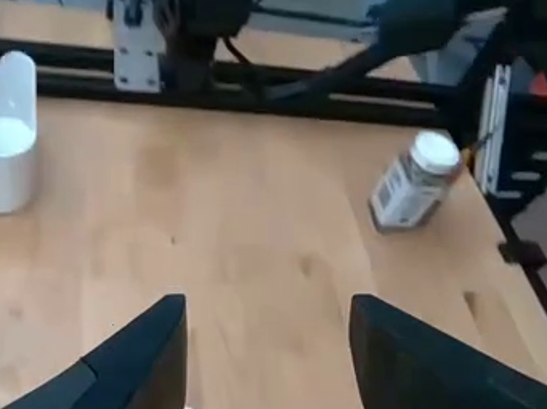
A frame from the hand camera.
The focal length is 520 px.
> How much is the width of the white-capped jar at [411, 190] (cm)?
6.0
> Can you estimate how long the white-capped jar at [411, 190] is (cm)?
11.4
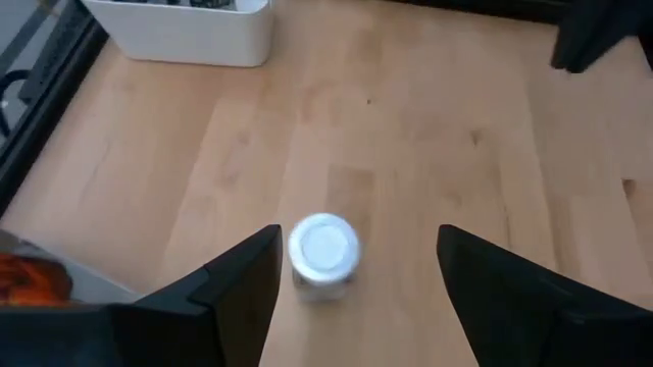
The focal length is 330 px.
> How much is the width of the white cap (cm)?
4.3
